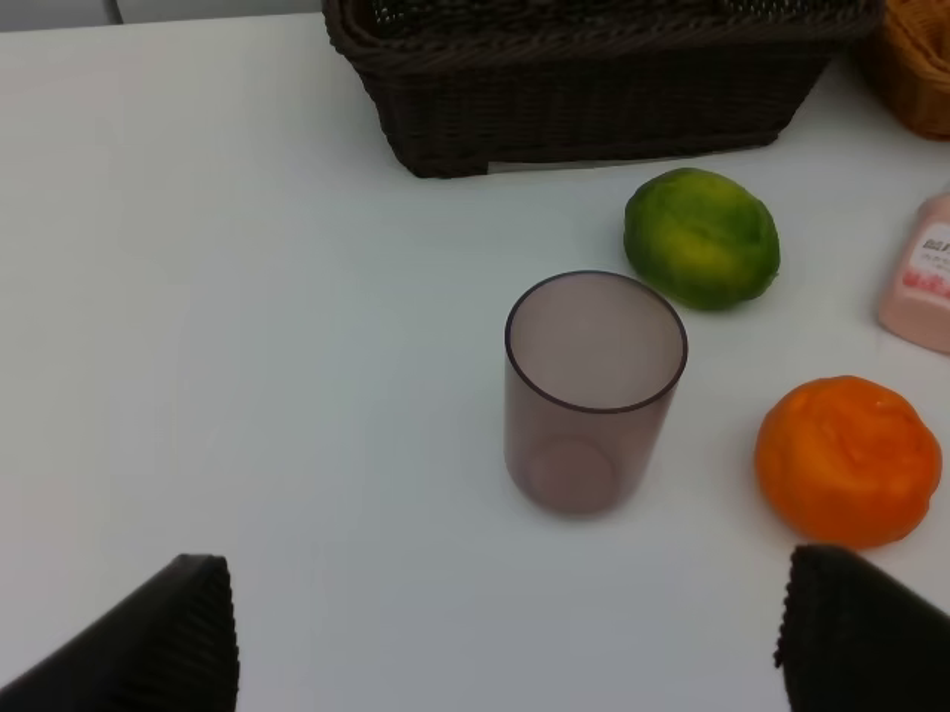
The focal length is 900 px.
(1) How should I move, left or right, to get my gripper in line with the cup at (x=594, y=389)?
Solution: I'd say right.
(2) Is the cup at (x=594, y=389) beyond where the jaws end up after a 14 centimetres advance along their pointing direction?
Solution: Yes
